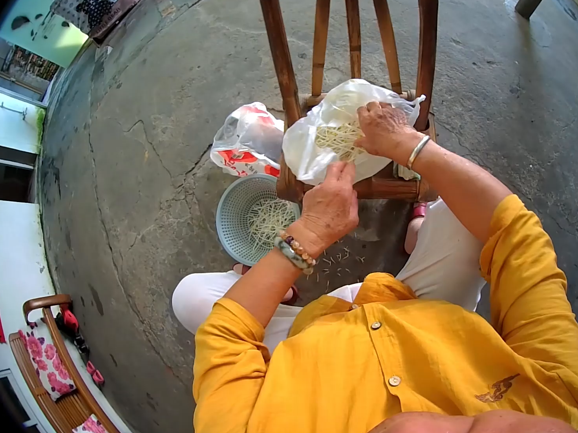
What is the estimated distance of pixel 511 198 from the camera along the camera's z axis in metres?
0.193

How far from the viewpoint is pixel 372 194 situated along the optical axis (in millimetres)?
493

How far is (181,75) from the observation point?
3.248 feet

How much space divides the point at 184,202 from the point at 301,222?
74.7cm

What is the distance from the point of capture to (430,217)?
1.213 ft

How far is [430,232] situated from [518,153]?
0.679 metres

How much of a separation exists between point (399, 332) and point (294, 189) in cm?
36.7

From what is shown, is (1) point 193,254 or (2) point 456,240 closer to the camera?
(2) point 456,240

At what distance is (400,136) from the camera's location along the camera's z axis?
12.50 inches

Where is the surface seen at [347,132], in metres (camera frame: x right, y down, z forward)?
(0.112, -0.167, 0.445)

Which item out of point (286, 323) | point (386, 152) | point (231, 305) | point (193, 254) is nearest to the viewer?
point (231, 305)

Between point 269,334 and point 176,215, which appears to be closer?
point 269,334

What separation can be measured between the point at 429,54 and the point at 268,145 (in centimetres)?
54.5

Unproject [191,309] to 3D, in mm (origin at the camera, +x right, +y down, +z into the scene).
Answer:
(-183, 170, 394)

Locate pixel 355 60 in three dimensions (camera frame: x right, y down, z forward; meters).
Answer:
(0.130, -0.330, 0.417)

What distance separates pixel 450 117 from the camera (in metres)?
0.647

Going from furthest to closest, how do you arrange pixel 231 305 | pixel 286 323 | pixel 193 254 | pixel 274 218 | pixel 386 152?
pixel 193 254 > pixel 274 218 > pixel 286 323 > pixel 386 152 > pixel 231 305

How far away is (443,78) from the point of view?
2.124 feet

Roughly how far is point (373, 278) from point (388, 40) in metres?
0.477

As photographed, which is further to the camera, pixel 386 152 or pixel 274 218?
pixel 274 218

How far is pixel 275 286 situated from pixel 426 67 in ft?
1.513

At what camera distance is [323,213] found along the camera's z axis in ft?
1.095

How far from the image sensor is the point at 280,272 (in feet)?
1.036
